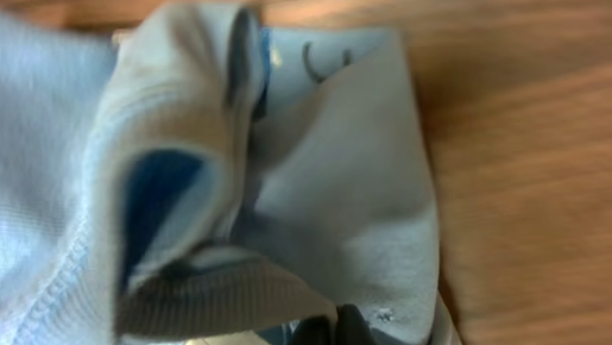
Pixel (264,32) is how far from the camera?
About 12.2 cm
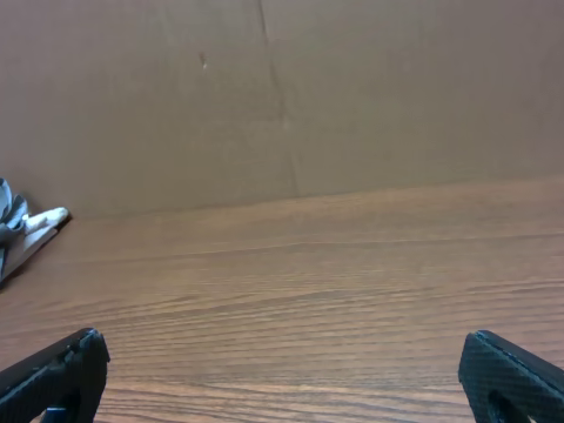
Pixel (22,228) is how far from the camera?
About 61.7 cm
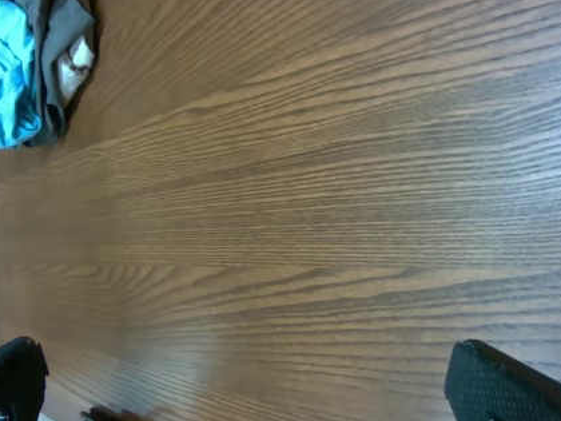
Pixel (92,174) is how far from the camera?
About 56.4 cm
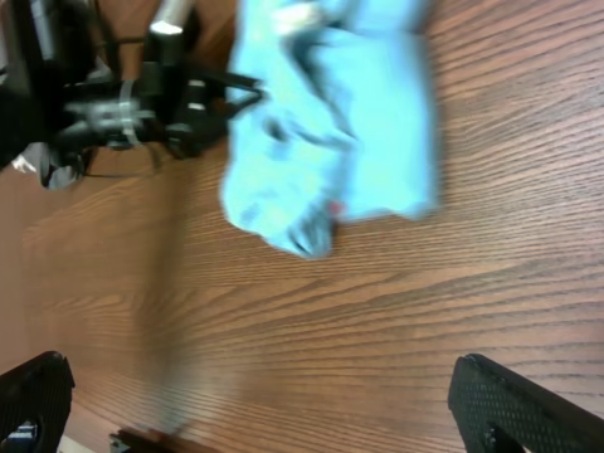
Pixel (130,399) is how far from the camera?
About 57.4 cm
